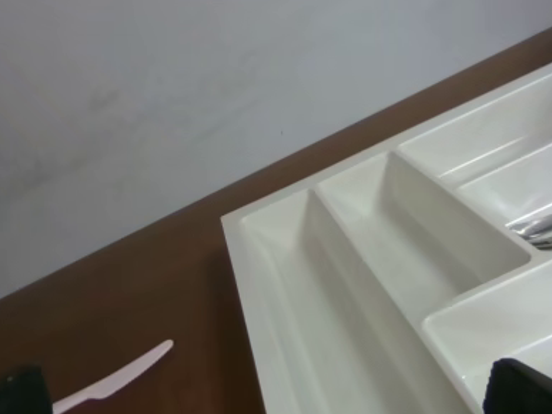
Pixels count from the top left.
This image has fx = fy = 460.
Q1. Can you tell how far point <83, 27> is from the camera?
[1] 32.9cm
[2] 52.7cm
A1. 2

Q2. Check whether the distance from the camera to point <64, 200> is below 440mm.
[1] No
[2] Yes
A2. 1

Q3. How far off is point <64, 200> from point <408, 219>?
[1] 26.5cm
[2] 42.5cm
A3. 2

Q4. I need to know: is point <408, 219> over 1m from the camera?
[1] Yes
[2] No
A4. 2

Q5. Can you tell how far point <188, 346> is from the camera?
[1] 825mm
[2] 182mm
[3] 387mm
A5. 3

